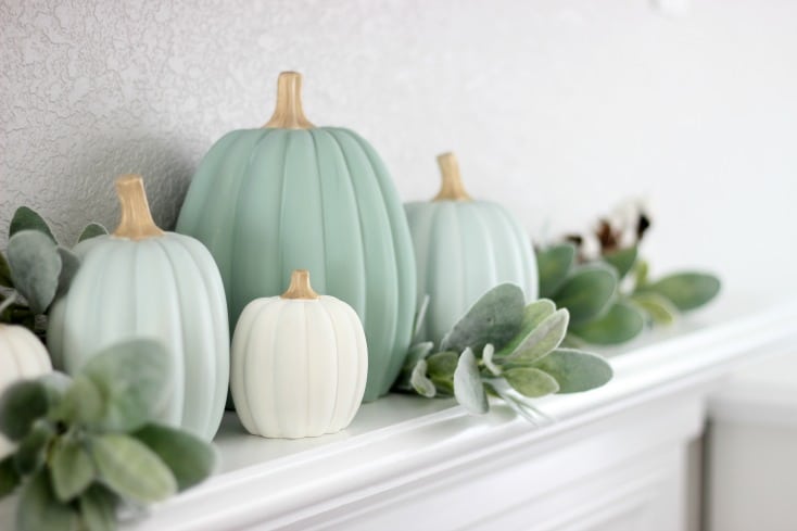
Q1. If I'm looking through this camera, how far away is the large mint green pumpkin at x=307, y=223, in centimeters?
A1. 93.4 centimeters

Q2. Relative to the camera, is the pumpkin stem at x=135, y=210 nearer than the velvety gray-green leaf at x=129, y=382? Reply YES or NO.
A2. NO

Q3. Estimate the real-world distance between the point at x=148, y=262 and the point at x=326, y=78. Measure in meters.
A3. 0.346 meters

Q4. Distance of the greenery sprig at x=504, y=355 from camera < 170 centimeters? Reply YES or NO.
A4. YES

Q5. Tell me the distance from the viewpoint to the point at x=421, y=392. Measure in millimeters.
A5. 991 millimeters

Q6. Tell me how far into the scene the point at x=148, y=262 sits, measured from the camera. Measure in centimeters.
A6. 82.6 centimeters

